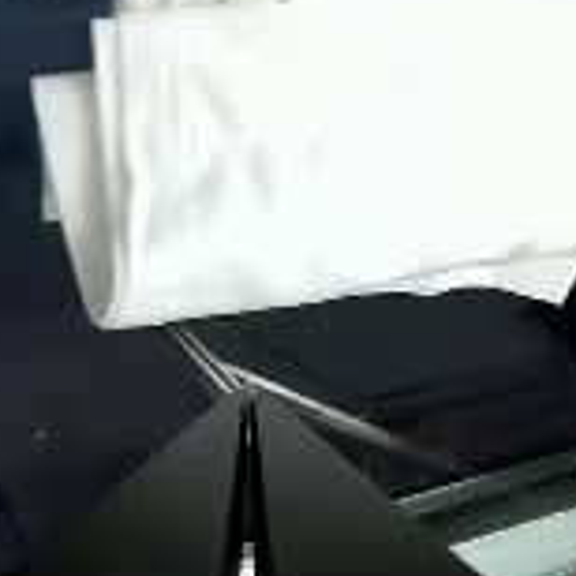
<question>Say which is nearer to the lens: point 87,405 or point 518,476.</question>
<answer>Point 87,405.</answer>
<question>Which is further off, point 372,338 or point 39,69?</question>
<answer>Point 372,338.</answer>
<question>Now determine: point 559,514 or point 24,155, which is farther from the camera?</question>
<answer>Point 559,514.</answer>
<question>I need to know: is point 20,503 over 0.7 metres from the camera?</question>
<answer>No.</answer>
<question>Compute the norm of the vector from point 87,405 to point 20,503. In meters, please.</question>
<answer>0.048 metres.</answer>
